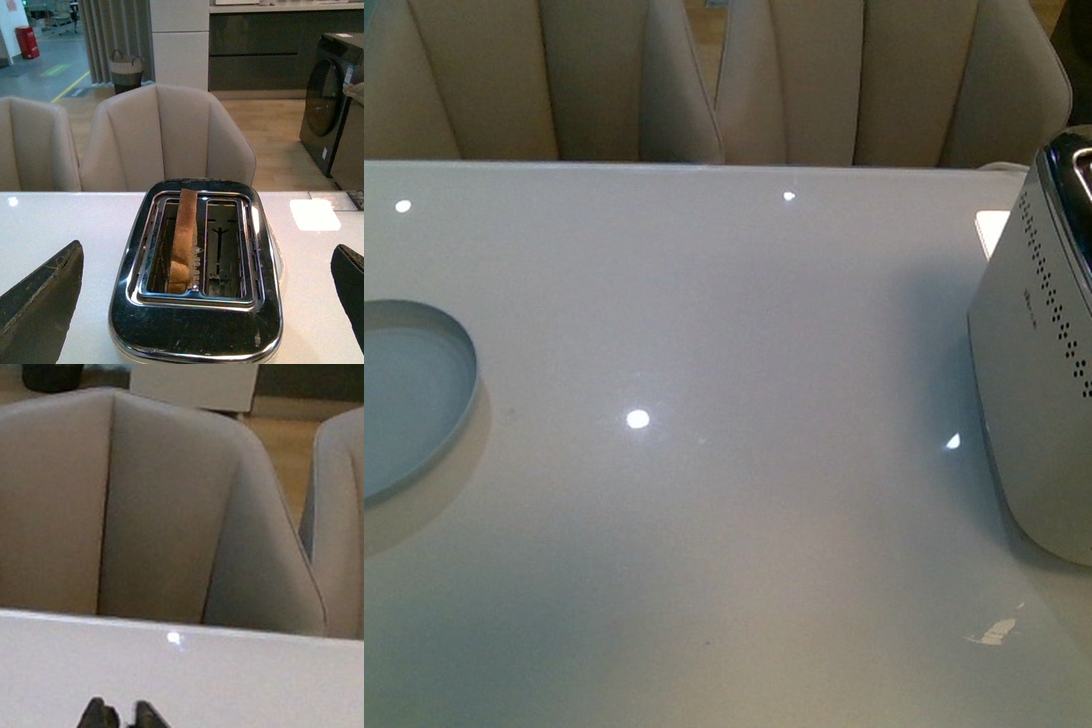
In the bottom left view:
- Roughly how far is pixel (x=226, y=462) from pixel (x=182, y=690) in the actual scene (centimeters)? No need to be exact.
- 28 centimeters
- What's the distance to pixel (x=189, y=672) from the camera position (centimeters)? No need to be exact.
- 70 centimeters
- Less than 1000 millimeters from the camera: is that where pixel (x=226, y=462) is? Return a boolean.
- True
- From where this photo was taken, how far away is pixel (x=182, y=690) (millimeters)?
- 672 millimeters
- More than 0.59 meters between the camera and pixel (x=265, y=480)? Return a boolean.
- True
